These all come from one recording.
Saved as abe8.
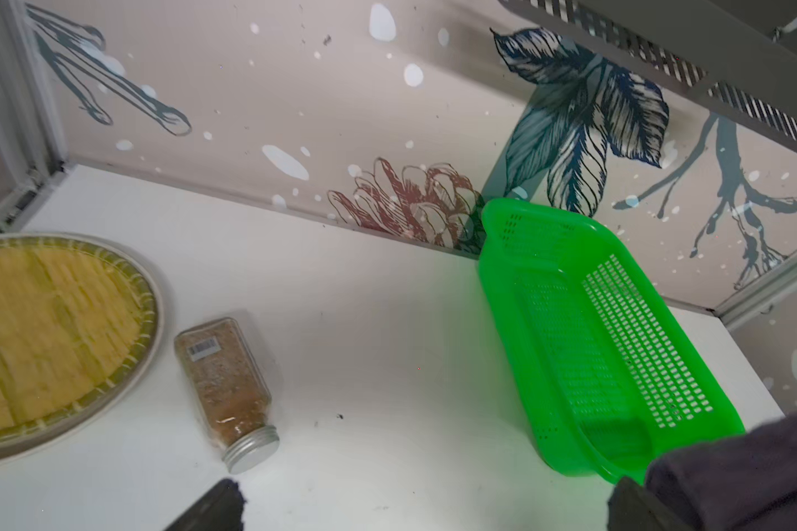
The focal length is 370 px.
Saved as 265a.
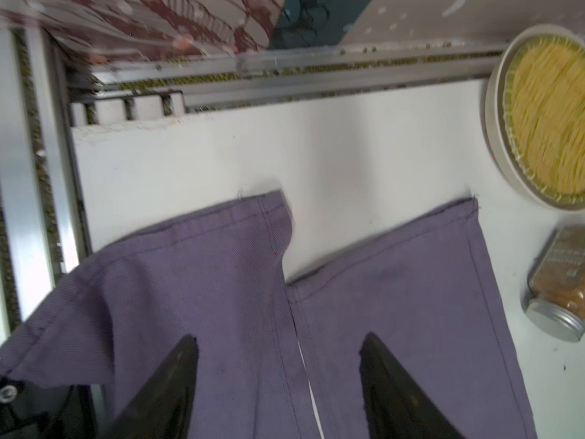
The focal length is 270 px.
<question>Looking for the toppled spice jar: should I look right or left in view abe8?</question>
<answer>left</answer>
